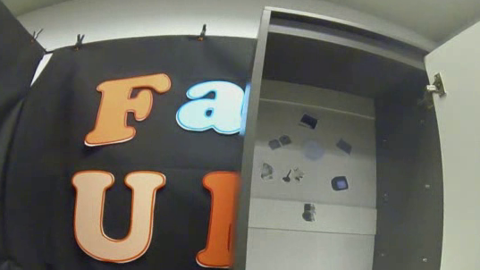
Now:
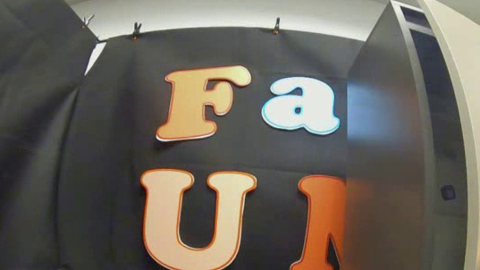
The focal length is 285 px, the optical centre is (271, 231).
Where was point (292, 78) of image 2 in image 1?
[208, 82]
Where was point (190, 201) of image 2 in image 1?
[111, 198]
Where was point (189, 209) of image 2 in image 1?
[110, 205]
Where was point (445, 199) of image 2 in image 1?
[336, 190]
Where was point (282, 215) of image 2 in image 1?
[187, 209]
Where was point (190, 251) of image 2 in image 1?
[112, 242]
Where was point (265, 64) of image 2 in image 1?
[185, 71]
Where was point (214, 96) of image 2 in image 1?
[136, 103]
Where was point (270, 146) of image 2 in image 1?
[181, 146]
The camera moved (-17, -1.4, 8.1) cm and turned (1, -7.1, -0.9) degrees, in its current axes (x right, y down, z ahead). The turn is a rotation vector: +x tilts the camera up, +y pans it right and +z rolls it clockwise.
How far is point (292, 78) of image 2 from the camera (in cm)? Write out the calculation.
Match in image 1: (208, 82)
Lens distortion: too large to triangulate
Depth ≈ 79.6 cm
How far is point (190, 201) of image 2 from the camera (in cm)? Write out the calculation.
Match in image 1: (111, 198)
Lens distortion: too large to triangulate
Depth ≈ 75.0 cm
